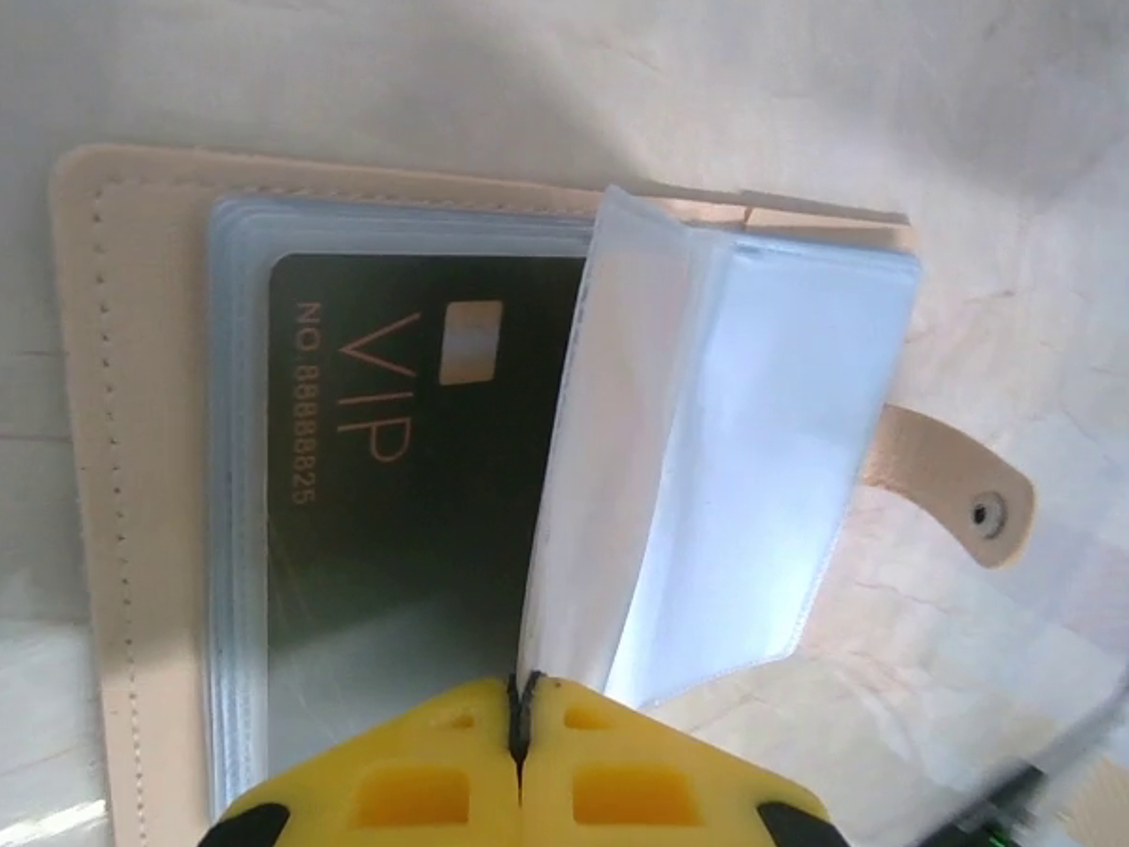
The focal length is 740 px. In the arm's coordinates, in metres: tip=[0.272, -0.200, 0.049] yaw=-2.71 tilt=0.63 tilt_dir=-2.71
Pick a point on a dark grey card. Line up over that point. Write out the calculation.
Dark grey card: at (394, 498)
Spot straight below the gripper: (407, 604)
Offset right in the picture ~ 0.000 m
Offset up in the picture ~ 0.019 m
Picture right, in the arm's axes = (cos(yaw), sin(yaw)) = (cos(-2.71), sin(-2.71)) = (-0.908, -0.418)
Picture up, in the arm's axes = (-sin(yaw), cos(yaw)) = (0.418, -0.908)
Move = offset right * picture right + offset up * picture up = 0.000 * (-0.908, -0.418) + 0.019 * (0.418, -0.908) = (0.008, -0.017) m
Target = tip + move = (0.272, -0.200) + (0.008, -0.017) = (0.280, -0.217) m
Length of the move = sqrt(0.008**2 + (-0.017)**2) = 0.019 m
Already lined up (within 0.02 m)? 0.019 < 0.02, so yes
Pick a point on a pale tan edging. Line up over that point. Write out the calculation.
Pale tan edging: at (83, 461)
Spot straight below the gripper: (407, 604)
Offset right in the picture ~ -0.036 m
Offset up in the picture ~ 0.034 m
Picture right, in the arm's axes = (cos(yaw), sin(yaw)) = (cos(-2.71), sin(-2.71)) = (-0.908, -0.418)
Picture up, in the arm's axes = (-sin(yaw), cos(yaw)) = (0.418, -0.908)
Move = offset right * picture right + offset up * picture up = -0.036 * (-0.908, -0.418) + 0.034 * (0.418, -0.908) = (0.047, -0.016) m
Target = tip + move = (0.272, -0.200) + (0.047, -0.016) = (0.319, -0.216) m
Length of the move = sqrt(0.047**2 + (-0.016)**2) = 0.050 m
Already lined up (within 0.02 m)? 0.050 >= 0.02, so no
